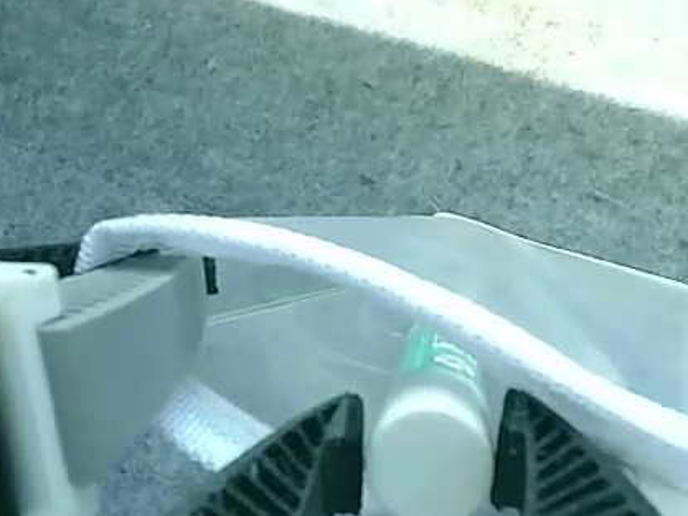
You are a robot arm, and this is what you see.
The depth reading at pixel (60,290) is 120 mm.
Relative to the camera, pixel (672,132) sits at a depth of 319 mm.
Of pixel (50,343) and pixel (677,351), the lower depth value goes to pixel (50,343).
